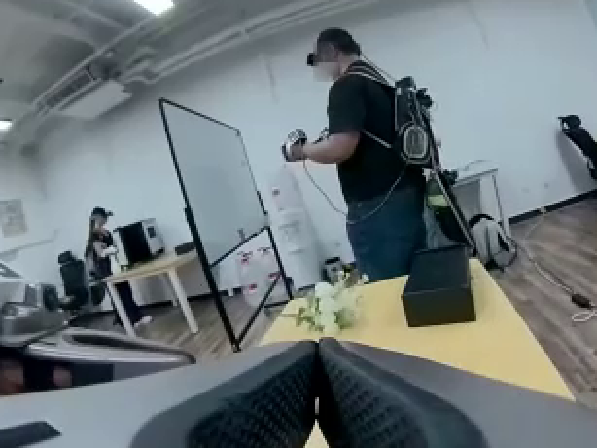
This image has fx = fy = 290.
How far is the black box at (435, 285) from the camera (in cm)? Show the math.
True span ~ 14.2 cm
Opposite edges: (405, 289), (471, 282)
Span in pixels = sqrt((471 - 405)**2 + (289 - 282)**2) = 66 px
Depth = focal length * true span / span in pixels = 290 * 14.2 / 66 = 62.4 cm
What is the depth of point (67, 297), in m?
3.842
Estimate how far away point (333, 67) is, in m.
1.473
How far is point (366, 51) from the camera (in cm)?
329.1
